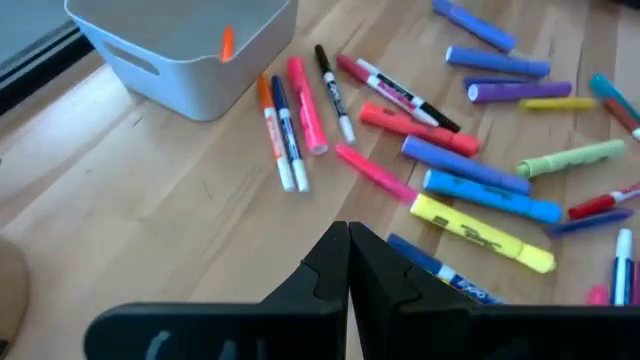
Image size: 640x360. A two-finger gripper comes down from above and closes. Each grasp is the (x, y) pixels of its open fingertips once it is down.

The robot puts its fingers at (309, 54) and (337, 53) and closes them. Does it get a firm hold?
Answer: No

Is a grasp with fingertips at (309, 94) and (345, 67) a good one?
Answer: No

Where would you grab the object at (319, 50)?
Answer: [[318, 94], [346, 90]]

